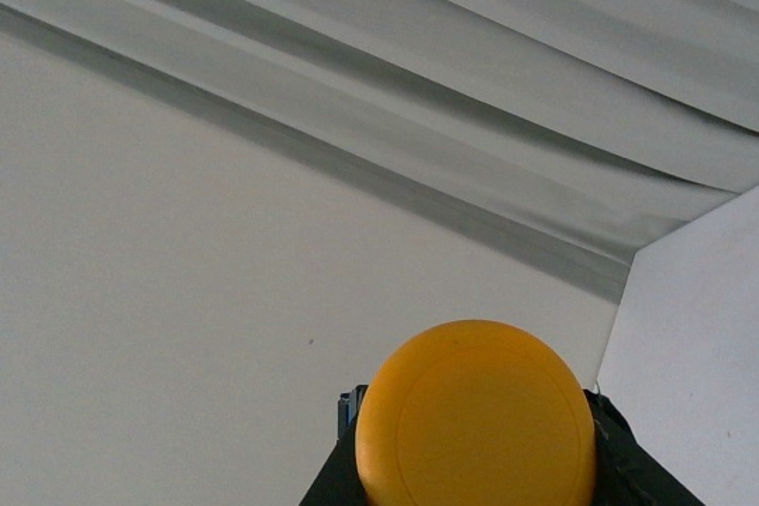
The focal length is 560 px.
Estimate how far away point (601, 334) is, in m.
0.878
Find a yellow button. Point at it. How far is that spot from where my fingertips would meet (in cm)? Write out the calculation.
Where the fingertips would meet: pixel (451, 414), depth: about 10.0 cm
Yellow button: pixel (478, 430), depth: about 8.2 cm
Forward = object depth - fingertip depth = 8.2 - 10.0 = -1.8 cm
Right of the fingertips: about 0.2 cm
Down from the fingertips: about -0.2 cm
Total distance = sqrt(forward^2 + right^2 + down^2) = sqrt((-1.8)^2 + 0.2^2 + (-0.2)^2) = 1.8 cm
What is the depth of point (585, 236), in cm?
86.9
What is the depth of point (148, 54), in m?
0.743
